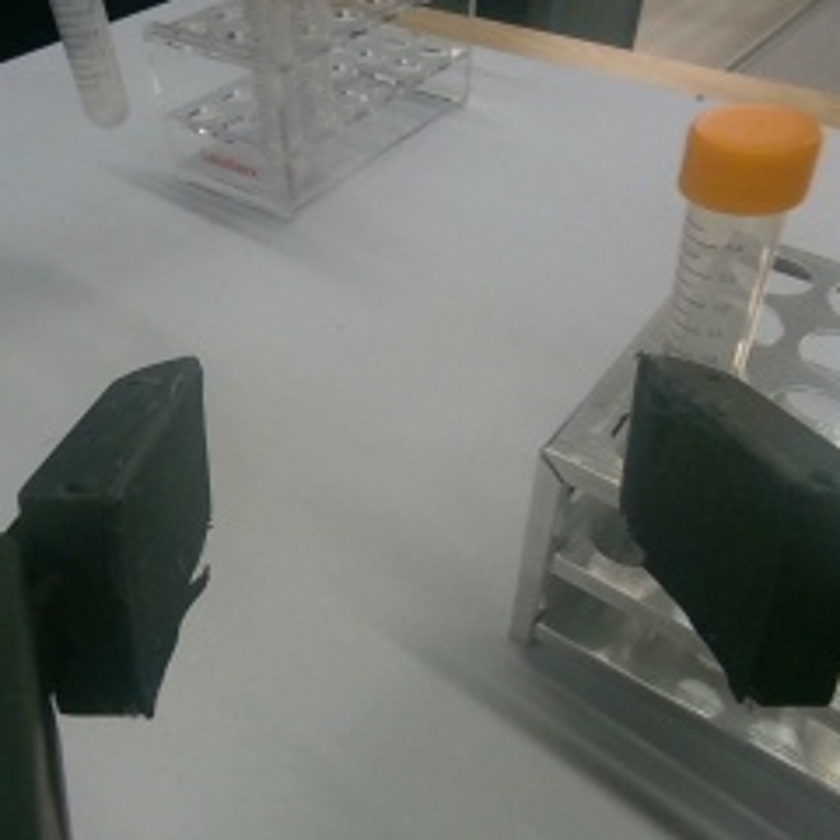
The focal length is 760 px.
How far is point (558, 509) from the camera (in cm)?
15.9
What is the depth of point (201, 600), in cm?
21.5
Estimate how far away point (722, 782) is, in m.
0.175
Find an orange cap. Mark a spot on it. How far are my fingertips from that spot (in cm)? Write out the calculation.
Where the fingertips would meet: pixel (423, 464), depth: about 11.2 cm
Orange cap: pixel (754, 148), depth: about 12.2 cm
Ahead = object depth - fingertip depth = 12.2 - 11.2 = 1.0 cm
Right of the fingertips: about 5.4 cm
Down from the fingertips: about -5.0 cm
Straight-line distance = sqrt(ahead^2 + right^2 + down^2) = sqrt(1.0^2 + 5.4^2 + (-5.0)^2) = 7.4 cm
